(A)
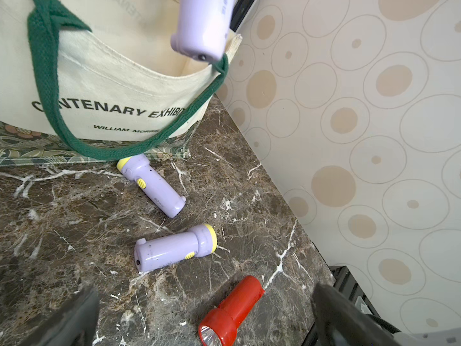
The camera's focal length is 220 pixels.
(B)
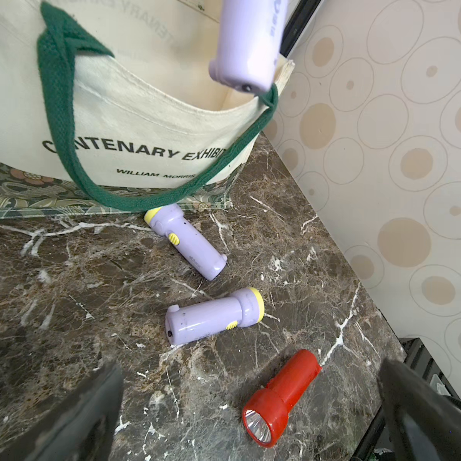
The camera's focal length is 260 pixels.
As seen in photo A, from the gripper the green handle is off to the left.
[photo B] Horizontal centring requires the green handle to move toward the right.
